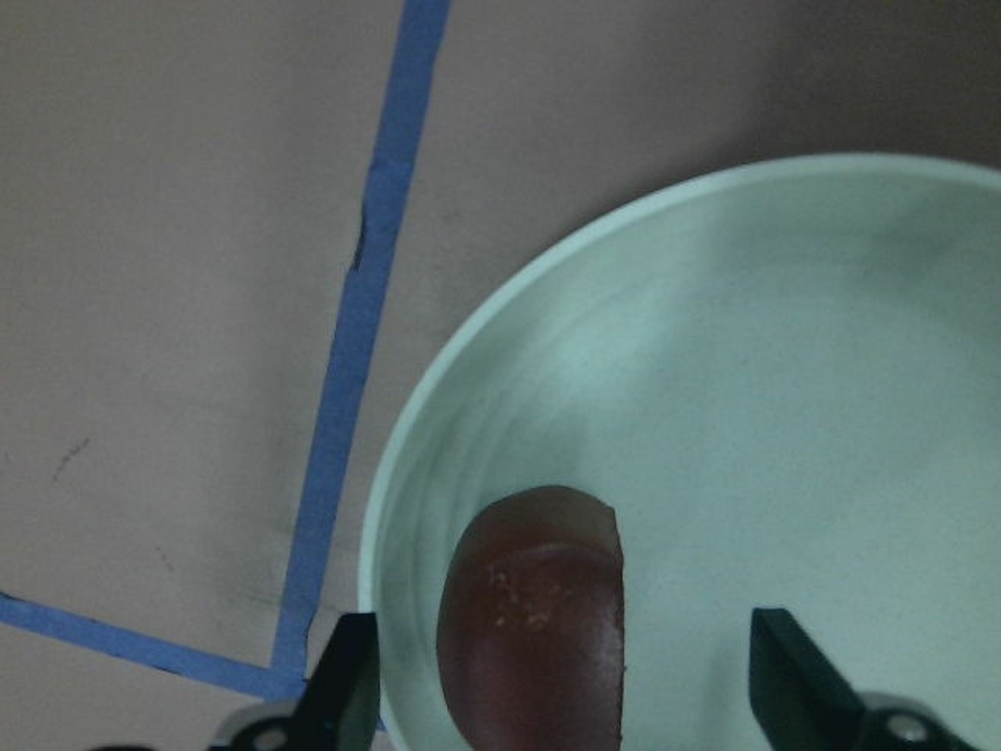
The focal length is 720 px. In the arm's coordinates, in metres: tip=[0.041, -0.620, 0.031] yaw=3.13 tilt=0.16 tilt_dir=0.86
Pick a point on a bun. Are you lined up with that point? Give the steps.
Bun: pixel (532, 618)
Where the gripper would land: (560, 637)
Gap right in the picture: about -0.005 m
Gap up in the picture: about 0.012 m
Picture right, in the arm's axes = (cos(yaw), sin(yaw)) = (cos(3.13), sin(3.13)) = (-1.000, 0.012)
Picture up, in the arm's axes = (-sin(yaw), cos(yaw)) = (-0.012, -1.000)
Move = gap right * picture right + gap up * picture up = -0.005 * (-1.000, 0.012) + 0.012 * (-0.012, -1.000) = (0.005, -0.012) m
Target = tip + move = (0.041, -0.620) + (0.005, -0.012) = (0.046, -0.632) m
Distance to move = sqrt(0.005^2 + (-0.012)^2) = 0.013 m
Lined up (within 0.02 m)? 0.013 < 0.02, so yes
